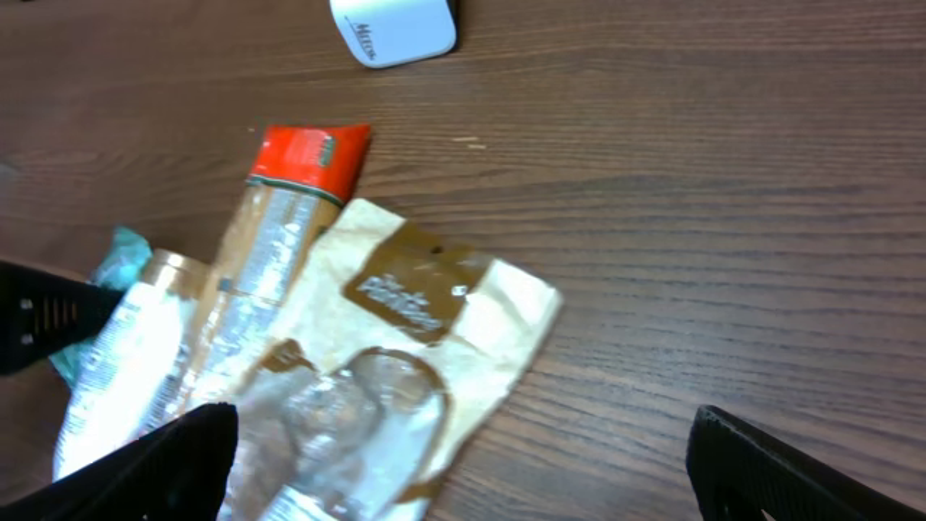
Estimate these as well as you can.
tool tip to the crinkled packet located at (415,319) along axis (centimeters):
16
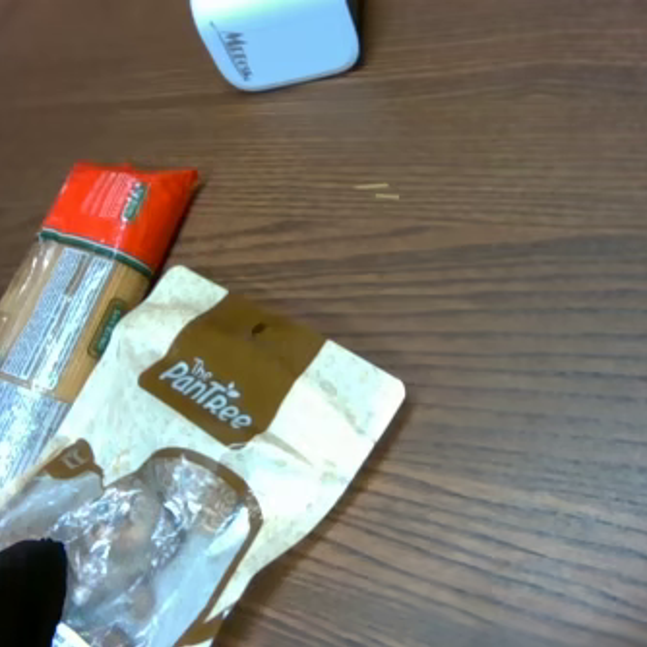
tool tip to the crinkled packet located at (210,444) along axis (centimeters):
16
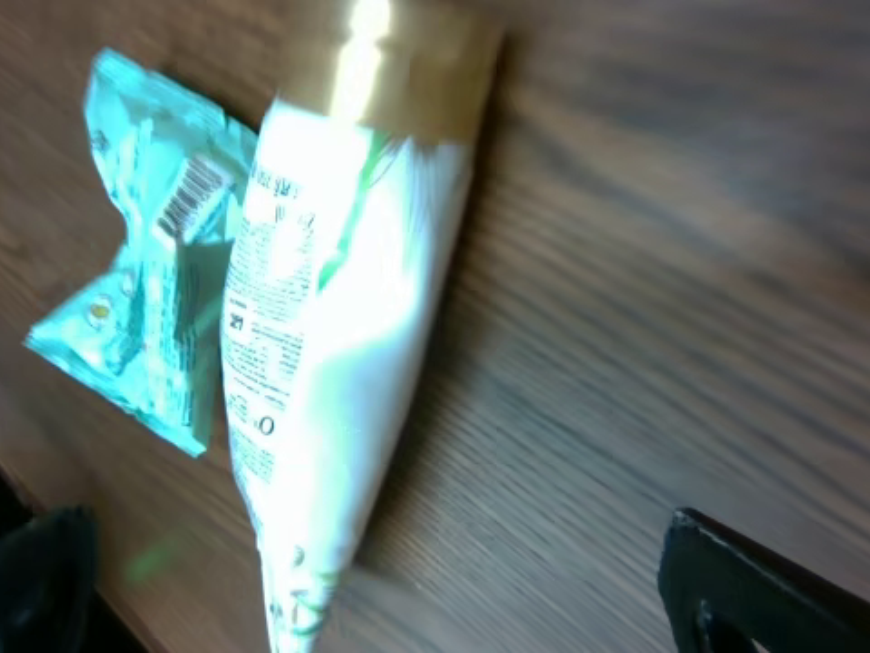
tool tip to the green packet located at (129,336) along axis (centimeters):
12
